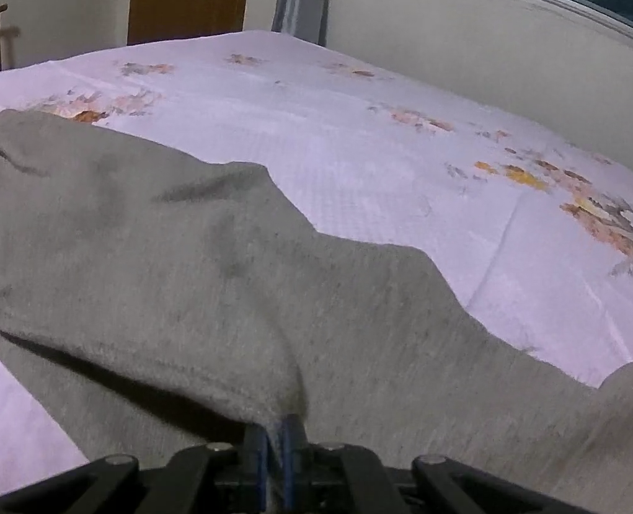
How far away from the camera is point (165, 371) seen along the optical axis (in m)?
0.17

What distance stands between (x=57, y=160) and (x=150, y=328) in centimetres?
20.5

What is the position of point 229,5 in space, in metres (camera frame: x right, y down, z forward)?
(-0.380, -1.205, 1.930)

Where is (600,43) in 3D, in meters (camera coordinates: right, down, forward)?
(0.990, -0.782, 1.263)

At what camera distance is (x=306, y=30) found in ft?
5.58

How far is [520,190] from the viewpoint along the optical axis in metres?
0.54

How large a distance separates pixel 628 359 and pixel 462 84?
1.51m

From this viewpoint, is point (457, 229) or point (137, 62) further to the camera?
point (137, 62)

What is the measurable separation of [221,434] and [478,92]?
5.487 ft

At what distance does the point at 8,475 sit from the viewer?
0.449 feet

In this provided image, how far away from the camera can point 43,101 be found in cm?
58.1

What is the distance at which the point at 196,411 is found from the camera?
0.562 feet

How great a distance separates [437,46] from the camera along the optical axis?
1.56 metres

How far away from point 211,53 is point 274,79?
0.29m

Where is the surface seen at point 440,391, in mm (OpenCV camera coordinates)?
(57, 59, 197)

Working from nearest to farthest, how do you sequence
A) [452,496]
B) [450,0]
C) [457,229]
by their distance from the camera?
[452,496]
[457,229]
[450,0]

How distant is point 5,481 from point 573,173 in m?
0.85

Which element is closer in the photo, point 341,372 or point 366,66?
point 341,372

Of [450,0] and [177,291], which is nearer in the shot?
[177,291]

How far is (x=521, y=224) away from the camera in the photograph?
441mm

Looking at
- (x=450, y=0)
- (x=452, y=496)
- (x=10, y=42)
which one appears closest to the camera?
(x=452, y=496)

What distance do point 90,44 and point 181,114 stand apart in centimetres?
219.1

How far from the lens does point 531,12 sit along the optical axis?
53.30 inches
